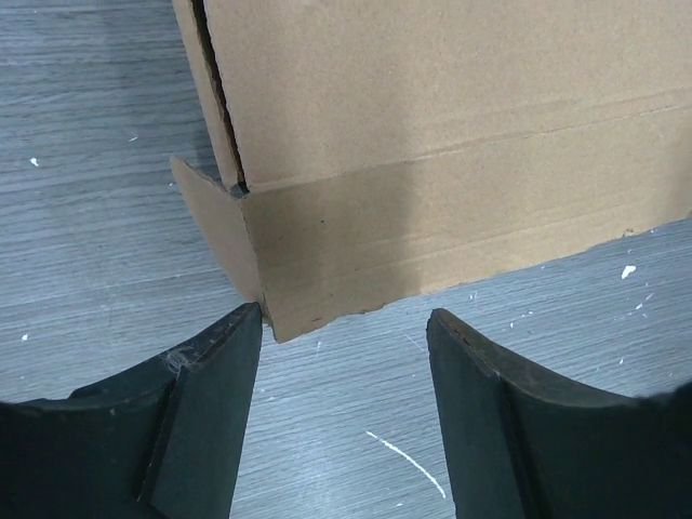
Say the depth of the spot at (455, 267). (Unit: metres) 0.151 m.
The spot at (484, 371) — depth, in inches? 3.5 in.
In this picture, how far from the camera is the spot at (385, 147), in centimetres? 12.5 cm.
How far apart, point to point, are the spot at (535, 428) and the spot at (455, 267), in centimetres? 9.1 cm.
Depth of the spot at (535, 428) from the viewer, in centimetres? 6.4 cm.
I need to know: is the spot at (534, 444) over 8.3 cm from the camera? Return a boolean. False
